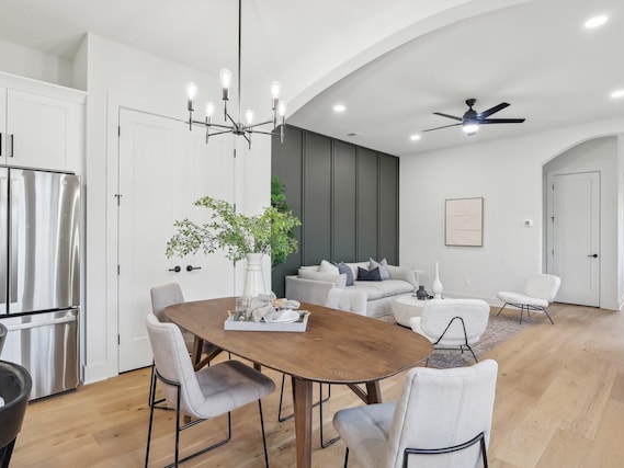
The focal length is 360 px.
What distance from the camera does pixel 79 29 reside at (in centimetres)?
296

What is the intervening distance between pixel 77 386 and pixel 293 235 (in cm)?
315

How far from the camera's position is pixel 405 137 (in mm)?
6121

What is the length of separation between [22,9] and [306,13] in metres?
2.13

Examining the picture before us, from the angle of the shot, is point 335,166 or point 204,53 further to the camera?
point 335,166

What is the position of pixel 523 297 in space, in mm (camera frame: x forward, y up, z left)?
(5127, -909, -3028)

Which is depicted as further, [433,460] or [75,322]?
[75,322]

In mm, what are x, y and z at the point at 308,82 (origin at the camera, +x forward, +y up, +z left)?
(3303, 1391, 30)

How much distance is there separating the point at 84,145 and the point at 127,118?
1.39ft

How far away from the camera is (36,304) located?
8.84ft

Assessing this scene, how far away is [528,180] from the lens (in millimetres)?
5874

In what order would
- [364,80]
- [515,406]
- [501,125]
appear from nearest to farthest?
[515,406]
[364,80]
[501,125]

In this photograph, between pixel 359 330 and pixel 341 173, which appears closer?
pixel 359 330

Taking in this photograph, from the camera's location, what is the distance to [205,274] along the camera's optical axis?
3710mm

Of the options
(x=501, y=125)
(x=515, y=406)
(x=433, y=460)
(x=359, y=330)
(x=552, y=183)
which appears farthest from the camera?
(x=552, y=183)

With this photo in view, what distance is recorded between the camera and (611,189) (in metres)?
5.76

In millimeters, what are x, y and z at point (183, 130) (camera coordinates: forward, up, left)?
(3557, 1019, 1267)

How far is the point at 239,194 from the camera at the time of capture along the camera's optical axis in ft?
13.1

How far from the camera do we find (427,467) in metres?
1.14

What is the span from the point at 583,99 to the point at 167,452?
5.54 meters

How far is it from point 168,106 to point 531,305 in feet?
16.9

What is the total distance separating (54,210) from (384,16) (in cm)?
293

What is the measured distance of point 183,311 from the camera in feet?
7.81
